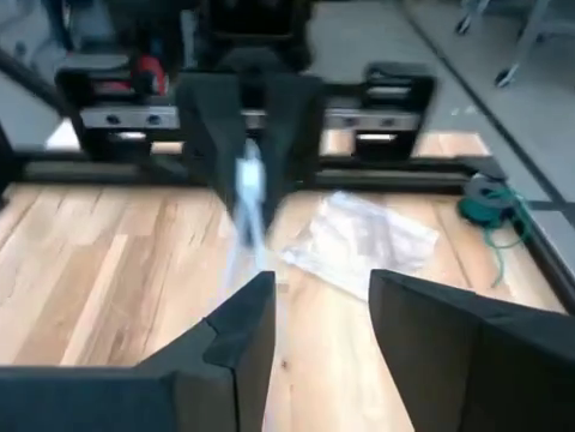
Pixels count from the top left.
Q: How far does the camera sit from the point at (448,99)?
A: 259.5 cm
Q: How far does the camera sit from the point at (260,309)?
A: 8.1 cm
Q: How far does the camera sit from the point at (552,205)?
A: 178.4 cm
Q: How far does the camera sit from the point at (421,102)?
A: 19.9 cm
Q: How far does the camera sit from the point at (520,78)?
A: 289.4 cm
Q: How far does the camera sit from the point at (182,196)?
A: 56.2 cm
